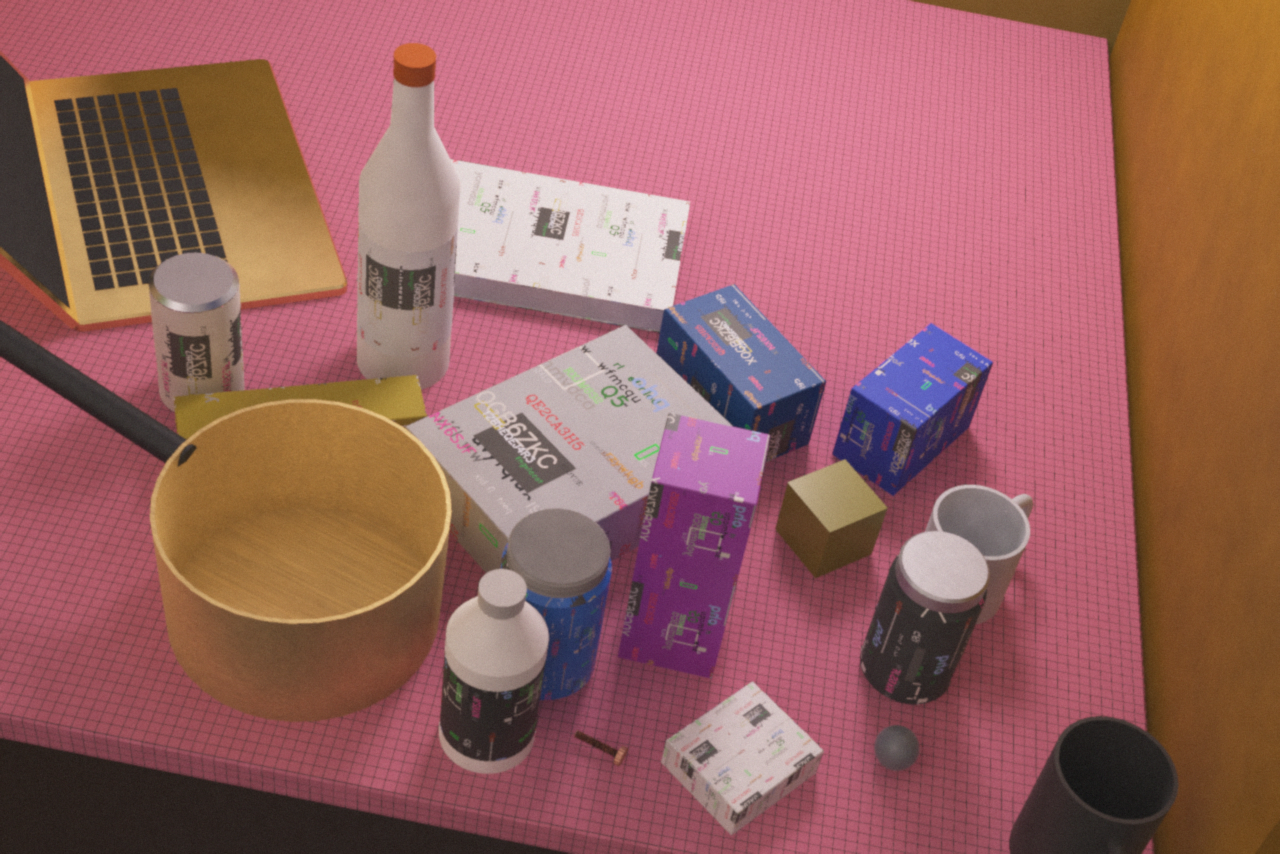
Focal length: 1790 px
the pot seen at <284, 545> depth estimate: 132 centimetres
the laptop seen at <156, 188> distance from lens: 157 centimetres
more distant: pixel <198, 164> or pixel <330, 516>: pixel <198, 164>
camera-to-box seen at <911, 408> distance: 140 centimetres
